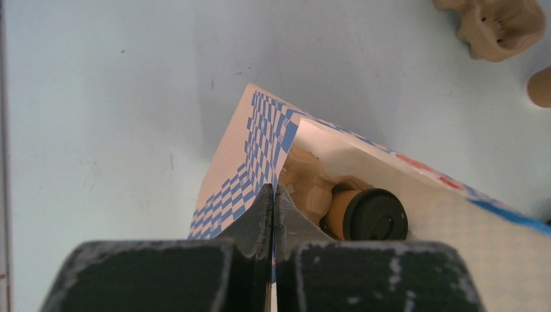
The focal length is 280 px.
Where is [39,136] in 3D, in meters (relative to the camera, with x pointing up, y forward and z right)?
(0.033, 0.432, -0.371)

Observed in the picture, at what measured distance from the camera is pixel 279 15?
18.73 inches

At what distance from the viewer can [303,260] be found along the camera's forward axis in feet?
0.11

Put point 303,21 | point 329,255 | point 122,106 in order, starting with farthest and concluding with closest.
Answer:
point 303,21, point 122,106, point 329,255

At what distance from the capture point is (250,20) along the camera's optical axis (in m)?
0.47

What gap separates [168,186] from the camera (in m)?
0.44

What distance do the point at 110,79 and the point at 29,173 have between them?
0.19m

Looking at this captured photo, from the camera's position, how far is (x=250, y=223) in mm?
92

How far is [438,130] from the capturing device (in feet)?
1.58

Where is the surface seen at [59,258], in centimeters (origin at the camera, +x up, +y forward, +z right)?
(-15.5, 42.2, -33.2)

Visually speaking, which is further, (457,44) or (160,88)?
(457,44)

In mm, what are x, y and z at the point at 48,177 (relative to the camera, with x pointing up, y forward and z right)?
(-32, 429, -355)

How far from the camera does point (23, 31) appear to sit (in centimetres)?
44.2

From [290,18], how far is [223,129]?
222mm

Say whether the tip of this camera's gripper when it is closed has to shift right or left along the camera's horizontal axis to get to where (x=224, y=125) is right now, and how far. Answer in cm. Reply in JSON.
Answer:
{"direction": "left", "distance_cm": 8.4}

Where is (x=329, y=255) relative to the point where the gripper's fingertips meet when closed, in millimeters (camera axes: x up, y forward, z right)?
(6, -117, 8)

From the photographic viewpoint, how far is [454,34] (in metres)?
0.50

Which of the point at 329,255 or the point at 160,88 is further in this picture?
the point at 160,88

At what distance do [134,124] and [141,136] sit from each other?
23mm

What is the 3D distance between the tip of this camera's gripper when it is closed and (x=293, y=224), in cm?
5.9

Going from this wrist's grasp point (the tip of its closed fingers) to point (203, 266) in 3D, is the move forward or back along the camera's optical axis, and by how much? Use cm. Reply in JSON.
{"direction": "back", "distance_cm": 11.7}

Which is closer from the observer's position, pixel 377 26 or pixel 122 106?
pixel 122 106

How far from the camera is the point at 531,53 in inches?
19.93

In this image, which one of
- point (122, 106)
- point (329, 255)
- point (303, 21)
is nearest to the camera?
point (329, 255)

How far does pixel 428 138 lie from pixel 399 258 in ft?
1.69

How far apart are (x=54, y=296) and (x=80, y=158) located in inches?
19.47

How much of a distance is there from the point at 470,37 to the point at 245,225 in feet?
1.76
